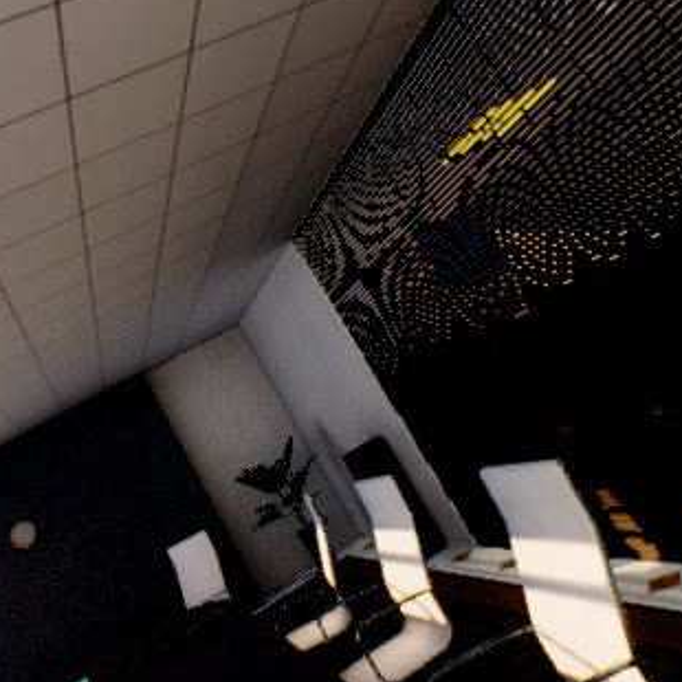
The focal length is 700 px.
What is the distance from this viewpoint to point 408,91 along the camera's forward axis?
3980 millimetres

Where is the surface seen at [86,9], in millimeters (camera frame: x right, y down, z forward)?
(-770, -1002, 1978)

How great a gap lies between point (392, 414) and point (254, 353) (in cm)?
315

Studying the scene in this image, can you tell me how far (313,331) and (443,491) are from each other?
73.6 inches

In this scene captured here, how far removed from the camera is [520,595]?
4.73 meters

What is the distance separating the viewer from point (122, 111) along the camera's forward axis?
8.59ft

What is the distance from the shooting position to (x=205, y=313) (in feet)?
23.5

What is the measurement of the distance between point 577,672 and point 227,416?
6.64 meters

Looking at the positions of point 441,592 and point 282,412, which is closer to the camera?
point 441,592

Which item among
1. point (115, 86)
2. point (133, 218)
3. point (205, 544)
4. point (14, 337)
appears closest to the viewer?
point (115, 86)

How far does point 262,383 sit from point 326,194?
4.00 meters

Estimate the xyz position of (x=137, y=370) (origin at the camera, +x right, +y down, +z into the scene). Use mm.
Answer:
(-2425, 345, 8020)

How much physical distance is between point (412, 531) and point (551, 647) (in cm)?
106

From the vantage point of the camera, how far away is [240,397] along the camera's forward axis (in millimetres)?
8762

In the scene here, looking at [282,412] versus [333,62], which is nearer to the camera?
[333,62]

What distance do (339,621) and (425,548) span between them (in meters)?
2.22

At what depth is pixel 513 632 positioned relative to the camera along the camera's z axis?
248cm

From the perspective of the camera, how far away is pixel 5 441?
24.6 ft

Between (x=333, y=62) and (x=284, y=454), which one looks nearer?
(x=333, y=62)

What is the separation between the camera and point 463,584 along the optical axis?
5.44 meters

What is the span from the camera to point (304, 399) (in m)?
8.10

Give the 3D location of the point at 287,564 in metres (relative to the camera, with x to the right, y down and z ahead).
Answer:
(-0.70, 2.62, 8.47)

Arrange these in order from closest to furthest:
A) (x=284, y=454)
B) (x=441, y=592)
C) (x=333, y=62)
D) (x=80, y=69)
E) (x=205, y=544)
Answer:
(x=80, y=69) < (x=333, y=62) < (x=441, y=592) < (x=205, y=544) < (x=284, y=454)
